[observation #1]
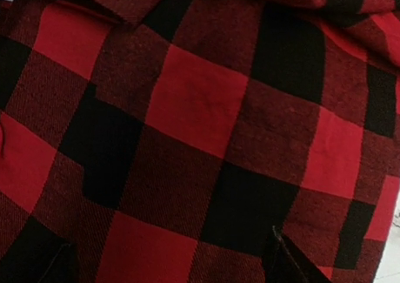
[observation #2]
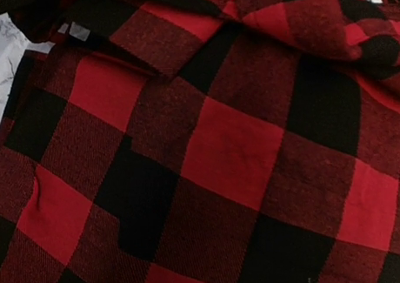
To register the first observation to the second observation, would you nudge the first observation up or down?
down
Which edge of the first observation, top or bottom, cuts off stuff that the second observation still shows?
top
